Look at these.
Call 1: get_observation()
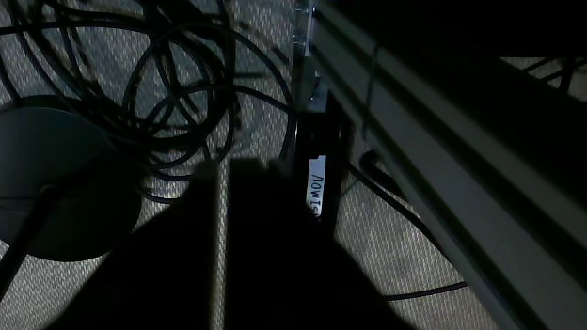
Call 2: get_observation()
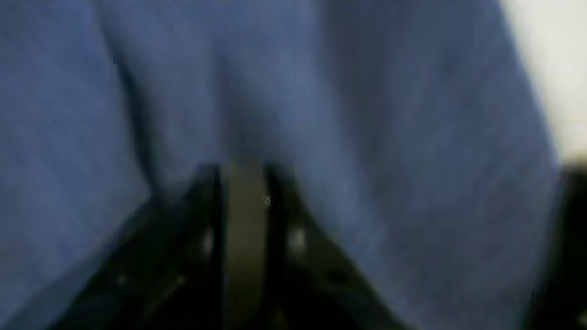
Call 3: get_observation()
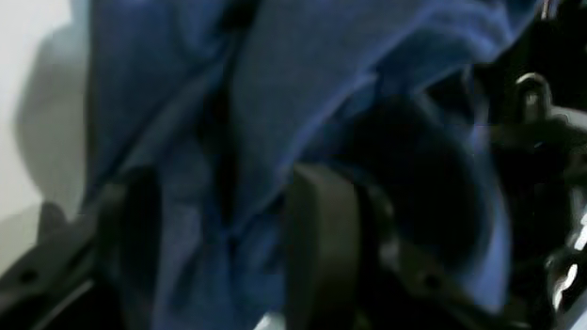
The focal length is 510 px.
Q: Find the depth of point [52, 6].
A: Close to 145 millimetres.
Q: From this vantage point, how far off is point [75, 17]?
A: Approximately 150 millimetres.
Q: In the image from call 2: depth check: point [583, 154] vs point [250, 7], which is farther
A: Probably point [583, 154].
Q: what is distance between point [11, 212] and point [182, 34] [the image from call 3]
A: 72 millimetres
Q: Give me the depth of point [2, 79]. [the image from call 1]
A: 669 millimetres, roughly.
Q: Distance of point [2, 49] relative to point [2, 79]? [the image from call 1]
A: roughly 40 millimetres
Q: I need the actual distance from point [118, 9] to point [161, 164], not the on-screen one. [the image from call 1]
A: Approximately 210 millimetres.
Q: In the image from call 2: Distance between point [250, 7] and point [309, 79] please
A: It comes to 26 millimetres.
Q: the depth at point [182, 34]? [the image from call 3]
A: The camera is 157 millimetres from point [182, 34].
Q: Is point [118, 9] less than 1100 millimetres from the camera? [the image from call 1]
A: yes
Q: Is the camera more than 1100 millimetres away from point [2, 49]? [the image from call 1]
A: no
